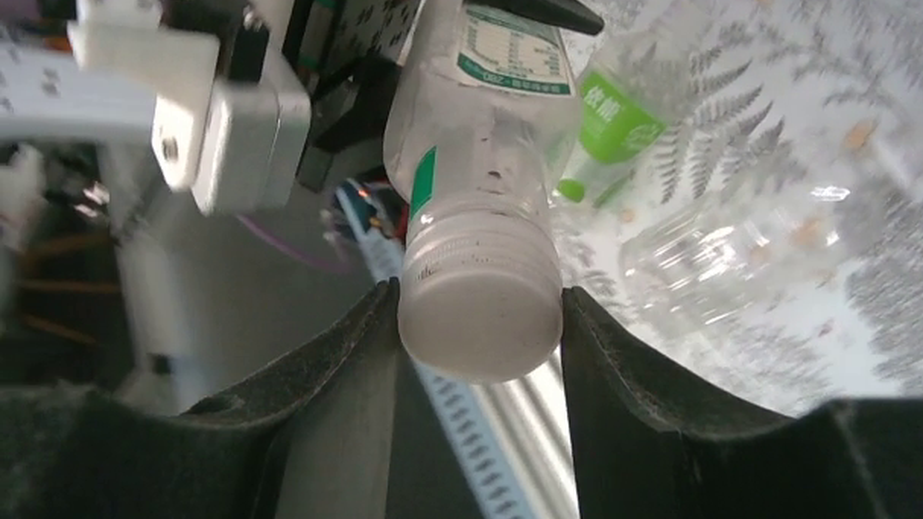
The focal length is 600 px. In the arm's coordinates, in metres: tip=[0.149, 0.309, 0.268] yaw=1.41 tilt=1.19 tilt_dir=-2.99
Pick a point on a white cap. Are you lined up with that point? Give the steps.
White cap: at (481, 277)
Spot straight below the gripper: (482, 295)
Gap right in the picture ~ 0.012 m
Gap up in the picture ~ 0.002 m
Picture right, in the arm's axes = (cos(yaw), sin(yaw)) = (cos(1.41), sin(1.41)) = (0.160, 0.987)
Picture up, in the arm's axes = (-sin(yaw), cos(yaw)) = (-0.987, 0.160)
Move = gap right * picture right + gap up * picture up = 0.012 * (0.160, 0.987) + 0.002 * (-0.987, 0.160) = (0.000, 0.012) m
Target = tip + move = (0.149, 0.309) + (0.000, 0.012) = (0.149, 0.321) m
Length of the move = sqrt(0.000**2 + 0.012**2) = 0.012 m
Lined up (within 0.02 m)? 0.012 < 0.02, so yes
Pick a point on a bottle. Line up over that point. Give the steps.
Bottle: at (484, 120)
Spot straight below the gripper: (482, 295)
Gap right in the picture ~ -0.017 m
Gap up in the picture ~ 0.056 m
Picture right, in the arm's axes = (cos(yaw), sin(yaw)) = (cos(1.41), sin(1.41)) = (0.160, 0.987)
Picture up, in the arm's axes = (-sin(yaw), cos(yaw)) = (-0.987, 0.160)
Move = gap right * picture right + gap up * picture up = -0.017 * (0.160, 0.987) + 0.056 * (-0.987, 0.160) = (-0.058, -0.008) m
Target = tip + move = (0.149, 0.309) + (-0.058, -0.008) = (0.091, 0.301) m
Length of the move = sqrt((-0.058)**2 + (-0.008)**2) = 0.059 m
Lined up to begin with (within 0.02 m)? 0.059 >= 0.02, so no
